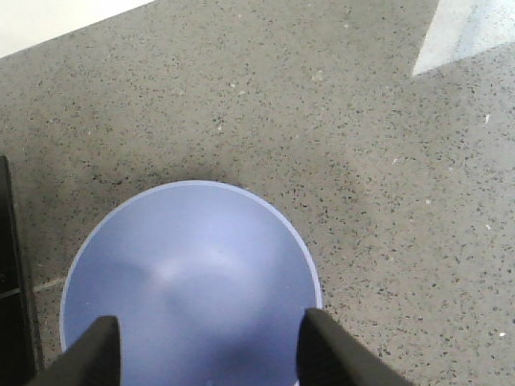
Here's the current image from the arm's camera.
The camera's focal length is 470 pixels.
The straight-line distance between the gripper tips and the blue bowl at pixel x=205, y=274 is 8.6 inches.
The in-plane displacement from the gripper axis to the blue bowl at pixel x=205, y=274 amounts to 0.1 inches left and 3.3 inches down.
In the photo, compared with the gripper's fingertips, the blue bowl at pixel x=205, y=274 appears higher.
